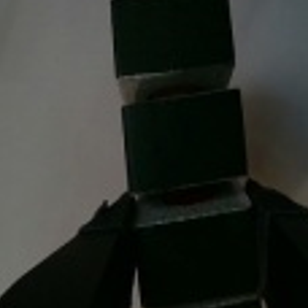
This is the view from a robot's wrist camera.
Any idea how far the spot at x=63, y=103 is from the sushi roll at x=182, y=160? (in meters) approximately 0.152 m
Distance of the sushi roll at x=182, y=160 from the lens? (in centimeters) approximately 12.1 cm
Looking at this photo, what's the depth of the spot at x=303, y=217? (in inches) approximately 4.3 in
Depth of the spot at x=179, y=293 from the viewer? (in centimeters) approximately 11.8 cm
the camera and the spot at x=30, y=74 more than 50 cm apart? no
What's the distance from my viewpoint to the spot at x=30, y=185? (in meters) approximately 0.278 m
